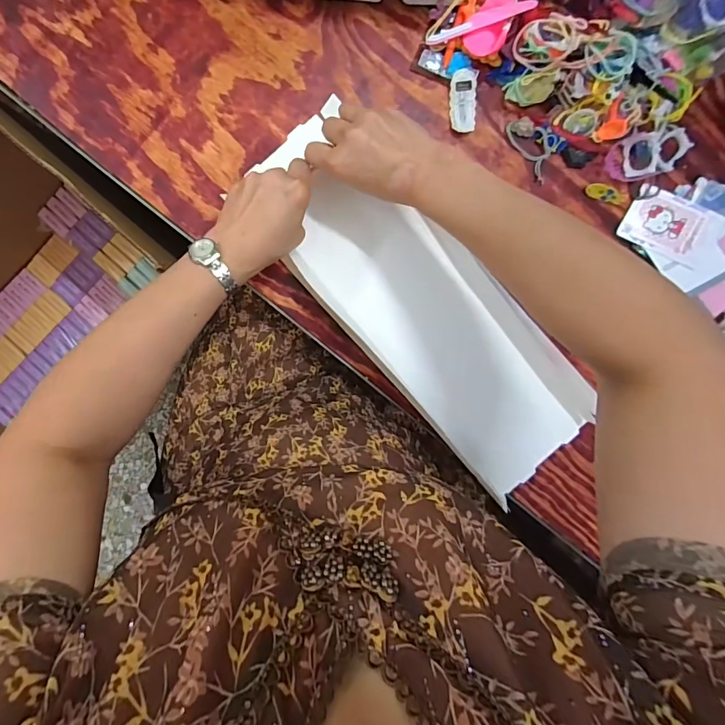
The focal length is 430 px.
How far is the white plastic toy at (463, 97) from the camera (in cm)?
47.3
